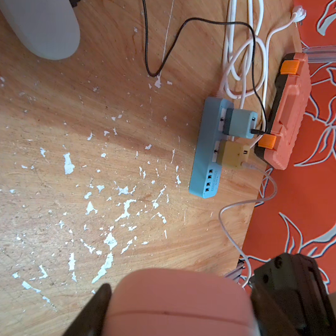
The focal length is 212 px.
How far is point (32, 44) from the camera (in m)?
0.144
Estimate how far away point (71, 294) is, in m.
0.245
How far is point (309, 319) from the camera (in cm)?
12.3
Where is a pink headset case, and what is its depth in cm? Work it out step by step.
Position in the image: (178, 315)
Endpoints: (105, 319), (255, 319)
Span in the image = 255 - 105 = 150 px
Physical span ≈ 5.1 cm
Distance = focal length * physical span / span in the image = 212 * 5.1 / 150 = 7.2 cm
